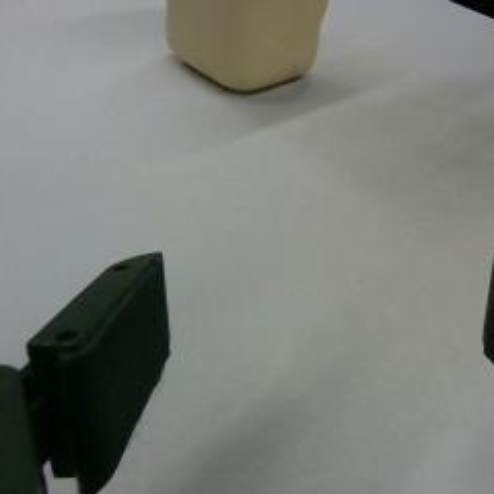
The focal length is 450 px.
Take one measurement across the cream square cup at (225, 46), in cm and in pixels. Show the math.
Real span: about 9.7 cm
Opposite edges: (169, 46), (318, 46)
Span in the image = 318 - 169 = 149 px
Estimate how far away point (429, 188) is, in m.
0.249
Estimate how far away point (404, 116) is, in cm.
30.6
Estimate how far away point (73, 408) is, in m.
0.064
